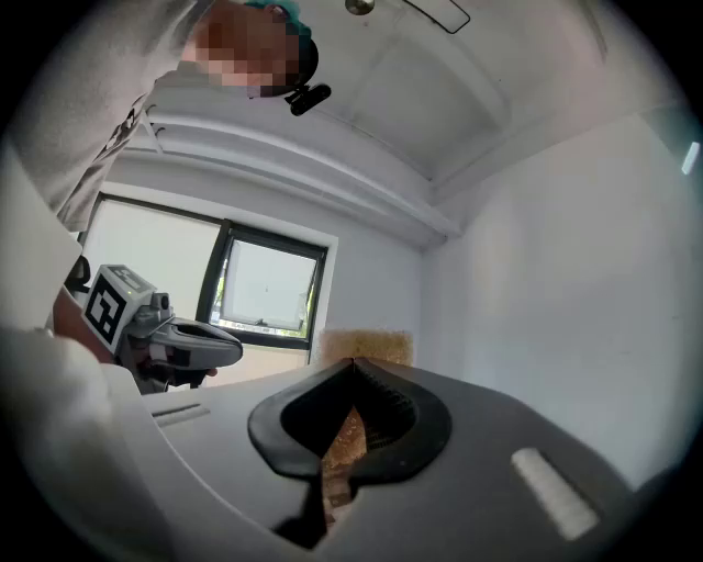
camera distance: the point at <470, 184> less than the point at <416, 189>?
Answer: yes
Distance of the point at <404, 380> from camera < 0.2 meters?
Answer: yes
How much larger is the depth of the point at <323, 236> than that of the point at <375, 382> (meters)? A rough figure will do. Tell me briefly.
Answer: 1.2 meters behind.
